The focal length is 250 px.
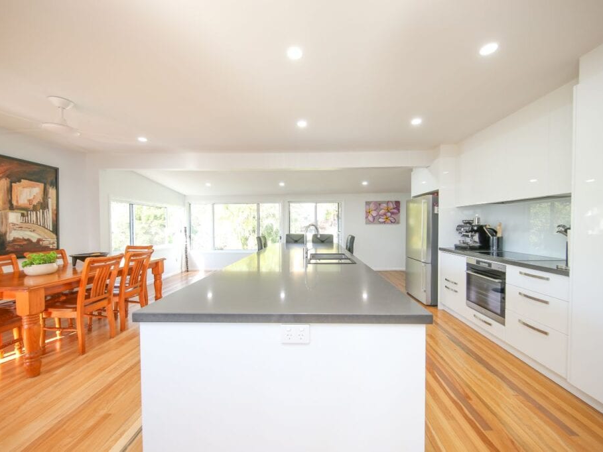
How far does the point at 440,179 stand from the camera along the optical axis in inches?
135

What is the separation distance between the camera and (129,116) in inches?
102

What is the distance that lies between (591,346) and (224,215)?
669cm

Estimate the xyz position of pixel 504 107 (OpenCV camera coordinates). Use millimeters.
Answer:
(1933, -1126, 2329)

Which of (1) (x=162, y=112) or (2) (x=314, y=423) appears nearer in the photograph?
(2) (x=314, y=423)

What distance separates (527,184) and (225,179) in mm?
5055

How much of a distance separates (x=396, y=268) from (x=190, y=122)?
19.1ft

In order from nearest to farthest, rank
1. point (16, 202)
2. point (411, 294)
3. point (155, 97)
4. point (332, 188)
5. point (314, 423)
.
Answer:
point (314, 423) < point (155, 97) < point (16, 202) < point (411, 294) < point (332, 188)

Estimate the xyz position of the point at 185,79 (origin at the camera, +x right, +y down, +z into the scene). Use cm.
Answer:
(-88, -112, 191)

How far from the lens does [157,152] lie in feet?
12.7

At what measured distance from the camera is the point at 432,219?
3.51m

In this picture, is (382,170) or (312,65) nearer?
(312,65)

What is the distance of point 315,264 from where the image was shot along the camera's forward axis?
82.0 inches

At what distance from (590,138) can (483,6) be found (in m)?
1.11

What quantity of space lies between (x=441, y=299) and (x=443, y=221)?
111 cm

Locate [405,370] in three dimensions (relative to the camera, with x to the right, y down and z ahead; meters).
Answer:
(0.41, 0.57, 0.97)

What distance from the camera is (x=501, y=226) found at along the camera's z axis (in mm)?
2952

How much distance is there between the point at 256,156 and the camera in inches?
151

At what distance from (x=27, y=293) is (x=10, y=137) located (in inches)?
90.9

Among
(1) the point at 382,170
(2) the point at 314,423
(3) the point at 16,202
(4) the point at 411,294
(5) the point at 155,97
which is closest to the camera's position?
(2) the point at 314,423

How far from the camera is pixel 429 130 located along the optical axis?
2.93 metres

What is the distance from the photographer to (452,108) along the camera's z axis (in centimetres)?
236

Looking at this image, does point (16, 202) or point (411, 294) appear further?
point (411, 294)
